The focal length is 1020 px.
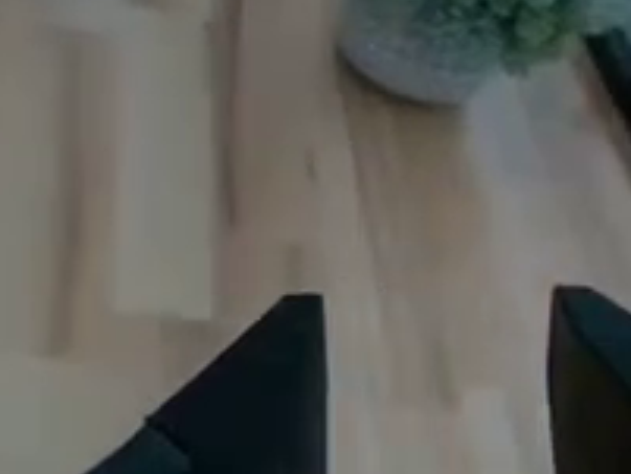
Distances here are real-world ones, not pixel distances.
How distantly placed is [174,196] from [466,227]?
5.49 inches

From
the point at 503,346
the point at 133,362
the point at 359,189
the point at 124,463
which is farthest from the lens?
the point at 359,189

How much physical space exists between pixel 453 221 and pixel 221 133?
116 millimetres

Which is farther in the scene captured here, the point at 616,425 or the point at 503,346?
the point at 503,346

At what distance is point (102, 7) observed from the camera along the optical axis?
1.697 ft

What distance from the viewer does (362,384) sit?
0.398 m

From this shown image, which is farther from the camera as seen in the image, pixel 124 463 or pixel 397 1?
pixel 397 1

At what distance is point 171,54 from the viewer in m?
0.507

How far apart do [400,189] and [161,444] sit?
0.419 metres

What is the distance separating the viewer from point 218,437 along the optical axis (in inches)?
2.90

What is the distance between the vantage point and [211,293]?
0.407 metres

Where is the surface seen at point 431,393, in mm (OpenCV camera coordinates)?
(45, 61, 405)

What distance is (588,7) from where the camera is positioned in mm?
472

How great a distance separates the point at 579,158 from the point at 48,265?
29.9cm

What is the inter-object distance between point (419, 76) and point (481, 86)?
0.074m

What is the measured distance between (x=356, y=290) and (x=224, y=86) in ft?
0.437

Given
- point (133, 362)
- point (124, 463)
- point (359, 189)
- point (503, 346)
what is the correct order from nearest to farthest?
point (124, 463) → point (133, 362) → point (503, 346) → point (359, 189)

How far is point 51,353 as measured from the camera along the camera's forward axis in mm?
364

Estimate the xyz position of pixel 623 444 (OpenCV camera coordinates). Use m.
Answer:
(0.024, 0.016, 0.081)

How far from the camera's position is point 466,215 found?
0.489m

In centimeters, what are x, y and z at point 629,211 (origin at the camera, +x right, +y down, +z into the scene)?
(16.3, -1.4, 53.3)

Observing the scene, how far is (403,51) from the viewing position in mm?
503
